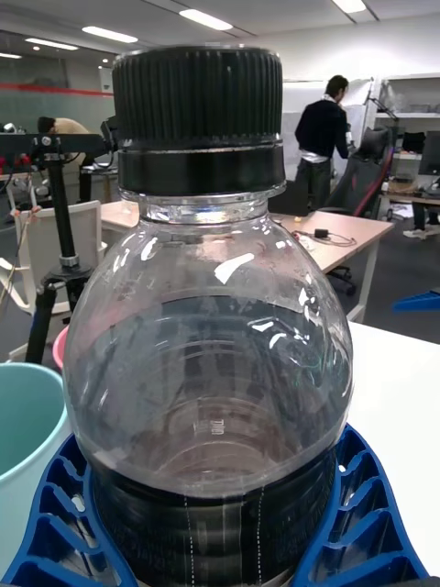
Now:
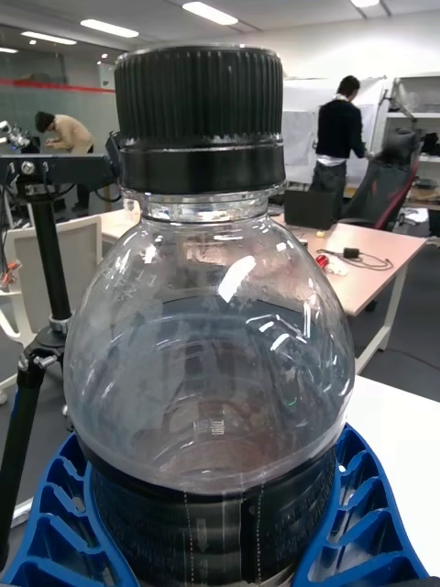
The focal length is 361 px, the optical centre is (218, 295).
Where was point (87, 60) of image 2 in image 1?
[89, 64]
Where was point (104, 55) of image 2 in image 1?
[104, 60]
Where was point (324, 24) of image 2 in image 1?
[315, 29]
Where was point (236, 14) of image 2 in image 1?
[231, 20]
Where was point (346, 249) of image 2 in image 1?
[316, 230]
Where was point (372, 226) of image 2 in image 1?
[349, 214]
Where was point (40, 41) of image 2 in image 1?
[43, 47]
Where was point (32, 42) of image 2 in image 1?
[36, 48]
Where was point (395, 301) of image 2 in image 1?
[368, 281]
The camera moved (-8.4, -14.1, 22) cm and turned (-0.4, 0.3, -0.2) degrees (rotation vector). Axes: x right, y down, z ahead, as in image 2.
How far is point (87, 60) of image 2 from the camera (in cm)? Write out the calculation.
Same point in image 1: (89, 64)
Lens distortion: small
Corrected for the turn = (89, 64) rotated by (0.4, -0.3, 0.2) degrees = (87, 60)
Shift in x = 87 - 87 = 0 px, too small to triangulate
Estimated depth ≈ 694.2 cm
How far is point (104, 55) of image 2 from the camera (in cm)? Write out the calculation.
Same point in image 1: (104, 60)
Lens distortion: small
Corrected for the turn = (104, 60) rotated by (0.4, -0.3, 0.2) degrees = (102, 56)
Shift in x = 102 - 104 = -2 px, too small to triangulate
Estimated depth ≈ 707.5 cm
